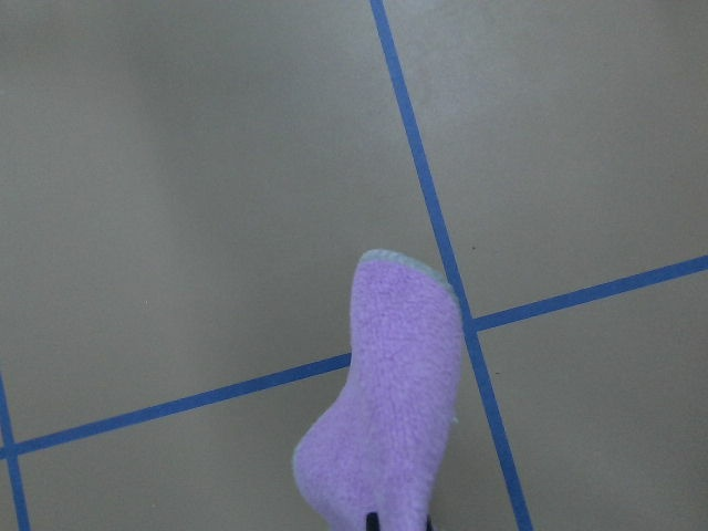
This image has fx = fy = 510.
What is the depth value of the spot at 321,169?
0.415 m or so.
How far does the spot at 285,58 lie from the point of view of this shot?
0.428 m from the camera.
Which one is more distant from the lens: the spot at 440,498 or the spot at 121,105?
The spot at 121,105 is the farther one.
